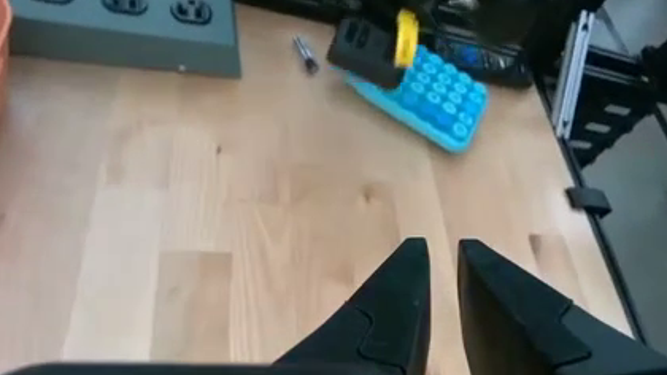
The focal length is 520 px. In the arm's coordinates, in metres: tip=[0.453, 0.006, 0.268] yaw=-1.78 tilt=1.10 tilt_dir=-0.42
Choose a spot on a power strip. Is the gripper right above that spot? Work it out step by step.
Power strip: at (119, 5)
Spot straight below the gripper: below the image
Error right in the image ≈ -0.174 m
Error up in the image ≈ 0.313 m
Image right, in the arm's axes = (cos(yaw), sin(yaw)) = (cos(-1.78), sin(-1.78)) = (-0.208, -0.978)
Image up, in the arm's axes = (-sin(yaw), cos(yaw)) = (0.978, -0.208)
Move = error right * image right + error up * image up = -0.174 * (-0.208, -0.978) + 0.313 * (0.978, -0.208) = (0.342, 0.105) m
Target = tip + move = (0.453, 0.006) + (0.342, 0.105) = (0.795, 0.111) m
Length of the move = sqrt(0.342^2 + 0.105^2) = 0.358 m
Lined up (within 0.02 m)? 0.358 >= 0.02, so no
